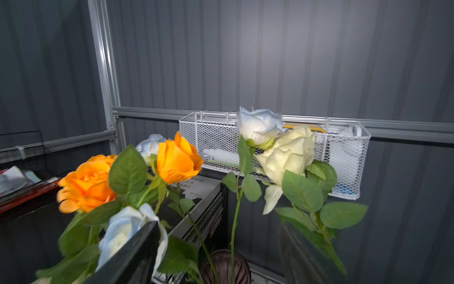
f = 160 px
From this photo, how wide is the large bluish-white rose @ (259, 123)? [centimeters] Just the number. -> 6.5
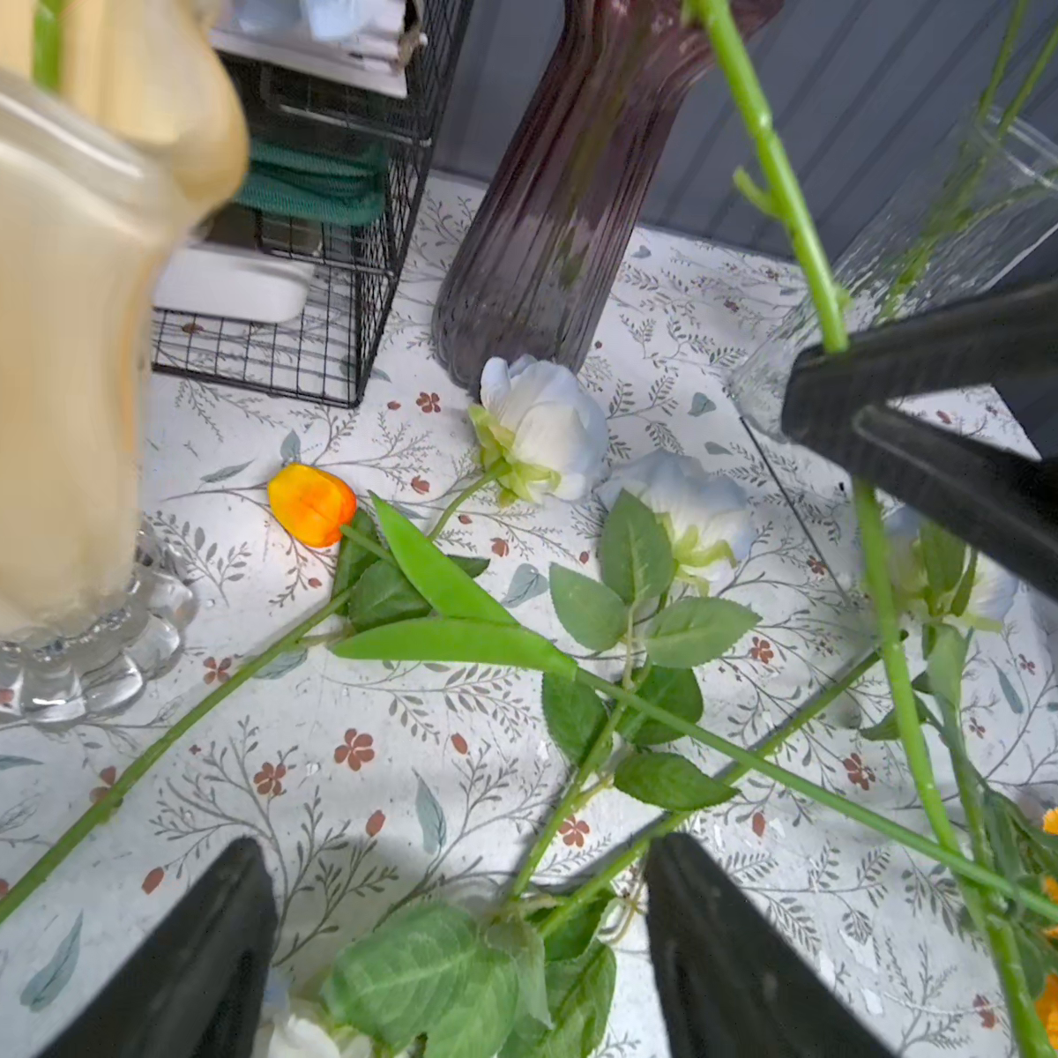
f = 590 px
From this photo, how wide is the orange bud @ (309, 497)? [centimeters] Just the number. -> 4.3
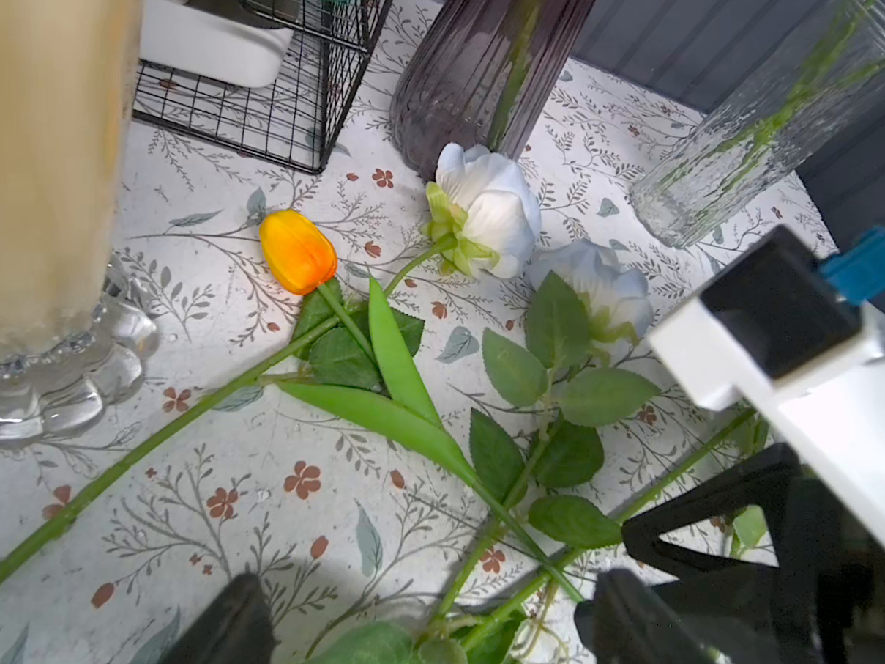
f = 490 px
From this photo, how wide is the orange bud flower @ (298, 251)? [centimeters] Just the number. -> 3.2
